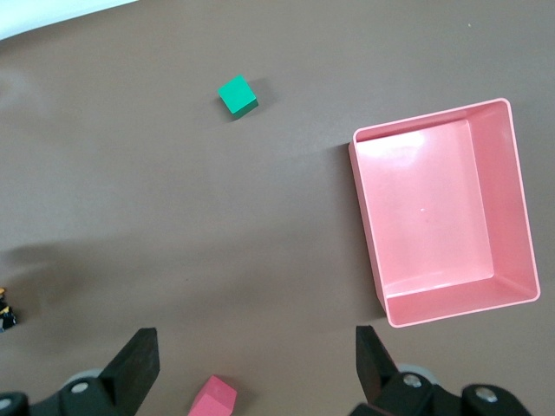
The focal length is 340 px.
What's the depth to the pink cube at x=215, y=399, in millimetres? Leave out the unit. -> 587
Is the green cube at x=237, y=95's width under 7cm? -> Yes
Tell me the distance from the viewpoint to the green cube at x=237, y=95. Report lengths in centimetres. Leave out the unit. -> 55.7
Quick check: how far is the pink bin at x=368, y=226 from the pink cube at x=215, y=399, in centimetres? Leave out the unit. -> 40.5
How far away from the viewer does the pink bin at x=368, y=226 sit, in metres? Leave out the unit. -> 0.569
